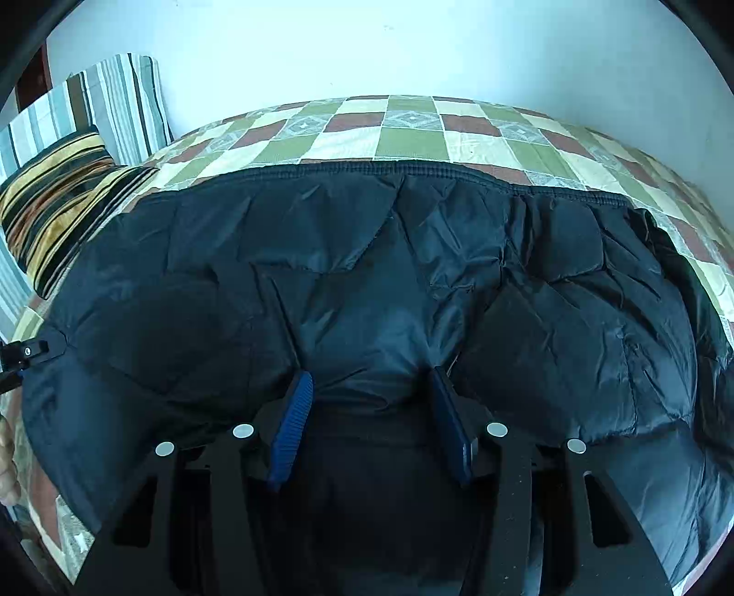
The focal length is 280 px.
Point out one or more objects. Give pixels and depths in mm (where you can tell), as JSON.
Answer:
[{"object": "jacket", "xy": [413, 257], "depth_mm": 140}, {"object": "pillow", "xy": [60, 197]}, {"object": "grey striped cushion", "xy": [119, 101]}]

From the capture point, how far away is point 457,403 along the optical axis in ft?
0.294

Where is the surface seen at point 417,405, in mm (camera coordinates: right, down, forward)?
(20, 43, 118)

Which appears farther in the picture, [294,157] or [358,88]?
[358,88]

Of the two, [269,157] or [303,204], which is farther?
[269,157]

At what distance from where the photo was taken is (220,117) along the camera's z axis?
629mm

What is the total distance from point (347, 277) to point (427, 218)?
54 mm

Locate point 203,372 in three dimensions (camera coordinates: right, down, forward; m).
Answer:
(-0.082, 0.032, 0.118)

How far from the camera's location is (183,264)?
150 millimetres

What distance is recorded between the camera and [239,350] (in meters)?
0.124

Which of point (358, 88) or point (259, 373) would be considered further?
point (358, 88)

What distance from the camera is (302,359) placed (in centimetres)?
12.3

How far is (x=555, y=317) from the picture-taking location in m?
0.120

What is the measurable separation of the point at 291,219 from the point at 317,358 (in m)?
0.081

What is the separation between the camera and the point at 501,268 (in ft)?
0.477

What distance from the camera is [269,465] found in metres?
0.064

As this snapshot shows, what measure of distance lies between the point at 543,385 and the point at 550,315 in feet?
0.124

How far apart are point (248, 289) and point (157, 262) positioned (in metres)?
0.086
